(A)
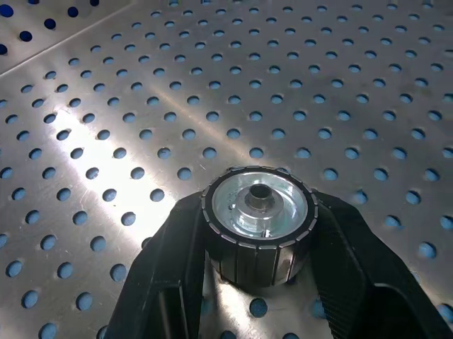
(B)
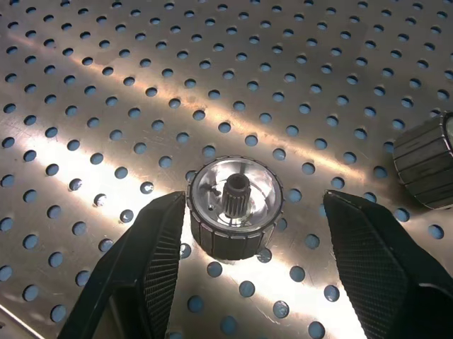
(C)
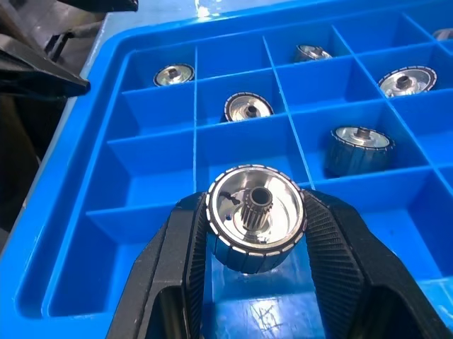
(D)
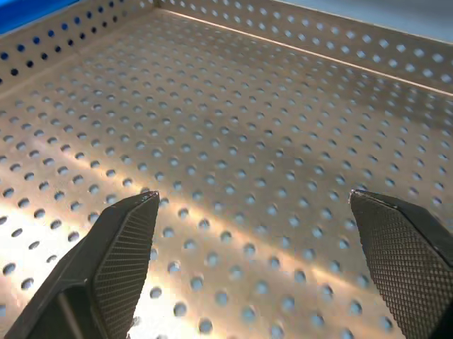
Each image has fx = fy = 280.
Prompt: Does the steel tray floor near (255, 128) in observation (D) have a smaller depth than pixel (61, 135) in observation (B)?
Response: Nope

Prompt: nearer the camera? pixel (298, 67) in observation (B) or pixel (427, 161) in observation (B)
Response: Pixel (427, 161) in observation (B)

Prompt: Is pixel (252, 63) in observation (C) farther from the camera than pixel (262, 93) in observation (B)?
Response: Yep

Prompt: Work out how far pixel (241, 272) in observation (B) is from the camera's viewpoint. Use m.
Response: Roughly 0.135 meters

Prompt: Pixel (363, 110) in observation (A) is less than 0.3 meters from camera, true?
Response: Yep

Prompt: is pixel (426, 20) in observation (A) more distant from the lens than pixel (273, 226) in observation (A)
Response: Yep

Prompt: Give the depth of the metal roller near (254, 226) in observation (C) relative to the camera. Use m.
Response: Roughly 0.091 meters

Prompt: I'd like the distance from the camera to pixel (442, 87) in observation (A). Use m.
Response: Roughly 0.148 meters

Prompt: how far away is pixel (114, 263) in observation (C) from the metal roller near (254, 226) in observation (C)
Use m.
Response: Roughly 0.082 meters

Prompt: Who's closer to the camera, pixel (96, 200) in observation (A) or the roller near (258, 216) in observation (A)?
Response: The roller near (258, 216) in observation (A)

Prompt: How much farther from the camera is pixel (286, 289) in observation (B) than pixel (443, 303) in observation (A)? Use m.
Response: 0.034 meters

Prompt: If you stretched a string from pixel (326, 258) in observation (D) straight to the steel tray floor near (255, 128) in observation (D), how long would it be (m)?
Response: Roughly 0.126 meters

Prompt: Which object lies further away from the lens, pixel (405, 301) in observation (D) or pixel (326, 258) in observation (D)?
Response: Pixel (326, 258) in observation (D)

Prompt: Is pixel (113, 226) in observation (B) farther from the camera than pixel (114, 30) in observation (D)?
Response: Nope

